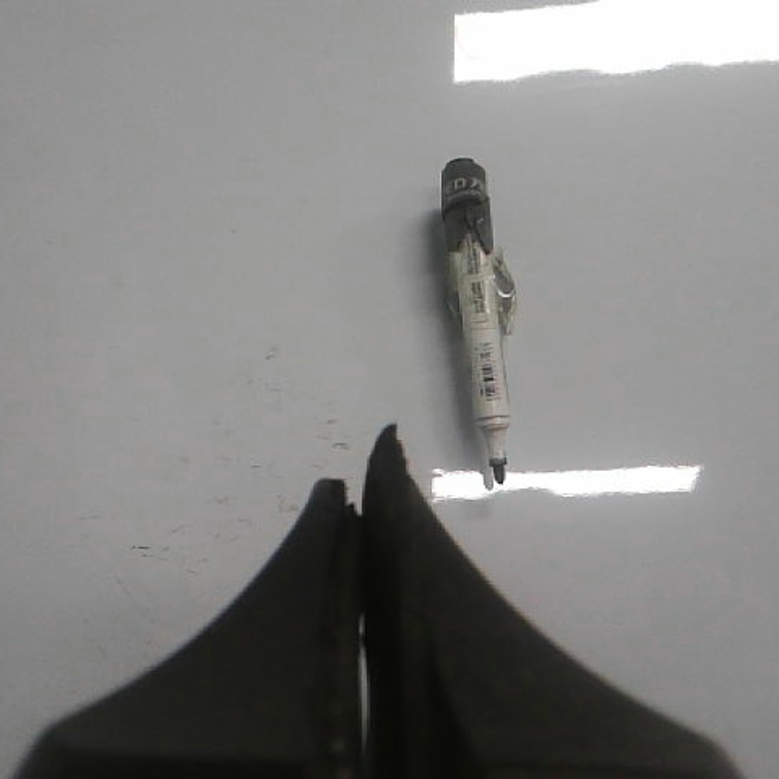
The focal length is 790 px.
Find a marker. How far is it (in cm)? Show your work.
Position in the image: (481, 296)
Endpoints: (471, 160), (495, 479)
Apparent size = √((495 - 471)² + (479 - 160)²) = 320 px
True size ≈ 13.3 cm
Depth = focal length · true size / apparent size = 790 · 13.3 / 320 = 32.8 cm
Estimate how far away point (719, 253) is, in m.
0.353
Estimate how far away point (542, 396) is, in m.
0.343
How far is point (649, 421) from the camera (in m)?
0.340
